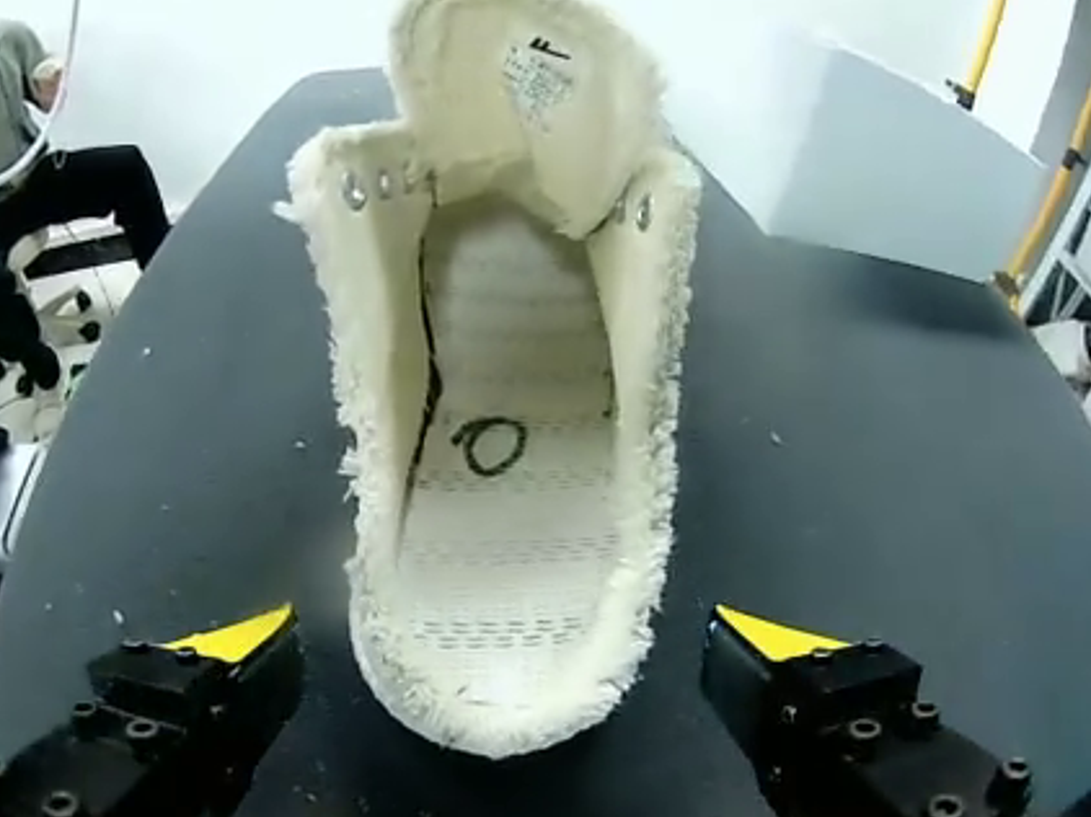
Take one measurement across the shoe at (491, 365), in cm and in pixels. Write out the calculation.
True size ≈ 7.8 cm
Edges: (332, 352), (678, 381)
Size in the image = √((678 − 332)² + (381 − 352)²) = 347 px
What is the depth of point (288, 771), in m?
0.11
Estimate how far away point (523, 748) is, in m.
0.09
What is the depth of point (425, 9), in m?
0.12
